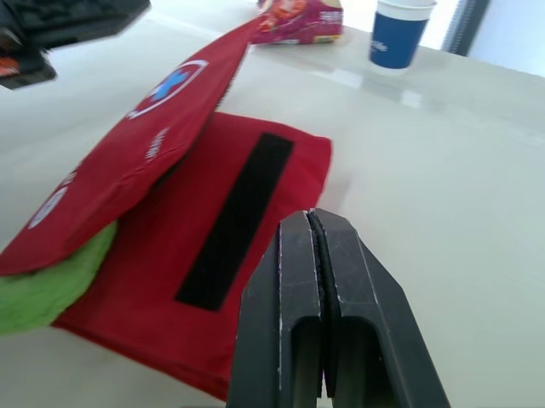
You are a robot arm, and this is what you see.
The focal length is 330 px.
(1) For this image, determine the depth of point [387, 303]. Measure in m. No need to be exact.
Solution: ~0.06 m
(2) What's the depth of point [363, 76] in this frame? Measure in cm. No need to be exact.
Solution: ~41 cm
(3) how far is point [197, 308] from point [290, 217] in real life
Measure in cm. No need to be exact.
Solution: ~10 cm
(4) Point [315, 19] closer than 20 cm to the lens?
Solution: no
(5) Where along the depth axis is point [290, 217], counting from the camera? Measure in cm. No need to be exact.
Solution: ~8 cm
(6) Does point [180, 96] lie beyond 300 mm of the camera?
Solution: no
